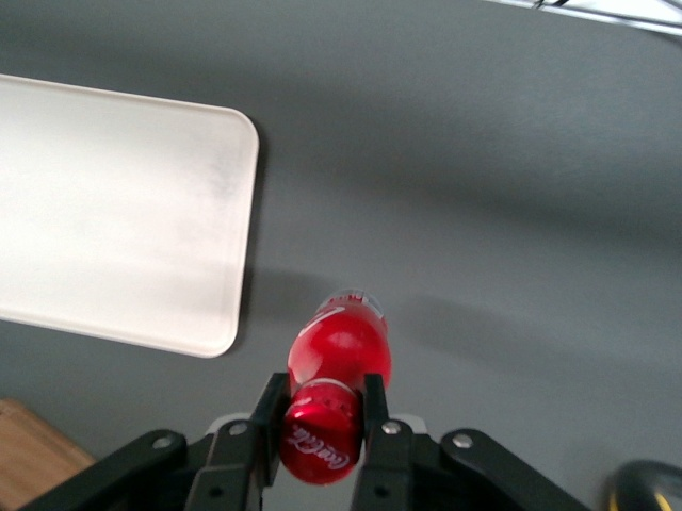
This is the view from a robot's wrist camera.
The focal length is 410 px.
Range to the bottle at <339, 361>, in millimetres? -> Its depth is about 158 millimetres.
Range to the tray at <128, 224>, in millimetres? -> Its depth is about 453 millimetres.
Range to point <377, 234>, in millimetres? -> Its depth is about 434 millimetres.
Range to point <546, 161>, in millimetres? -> Its depth is about 411 millimetres.
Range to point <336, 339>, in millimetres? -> Its depth is about 166 millimetres.
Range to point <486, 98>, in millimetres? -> Its depth is about 406 millimetres.
